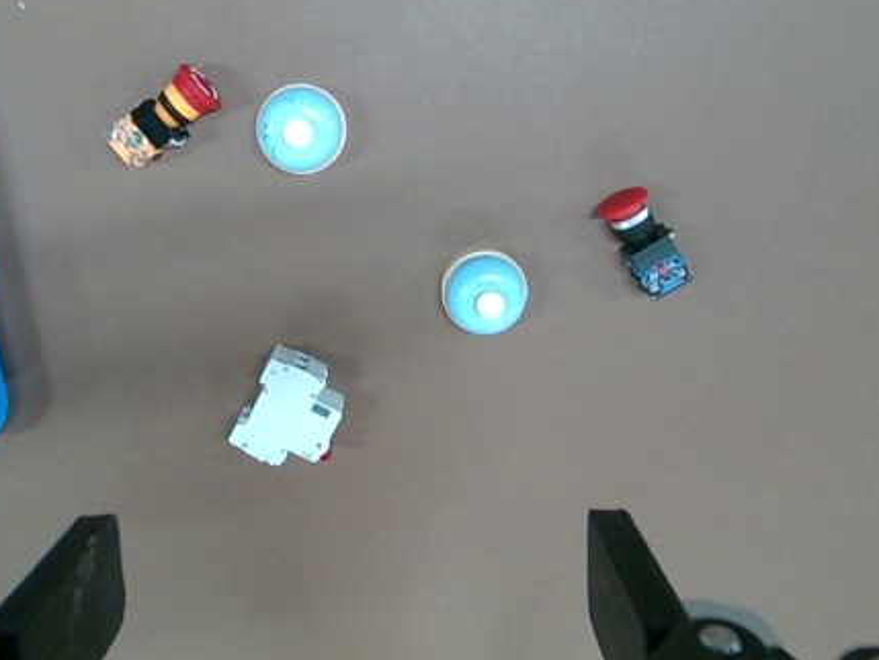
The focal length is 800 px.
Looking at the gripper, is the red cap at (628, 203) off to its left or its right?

right

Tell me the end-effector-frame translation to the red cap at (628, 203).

right: 17.2 centimeters, up: 3.8 centimeters and forward: 40.6 centimeters

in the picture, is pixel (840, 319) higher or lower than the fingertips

higher

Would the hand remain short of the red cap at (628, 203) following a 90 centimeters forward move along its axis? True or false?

false

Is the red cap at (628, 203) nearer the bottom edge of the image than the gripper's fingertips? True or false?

false

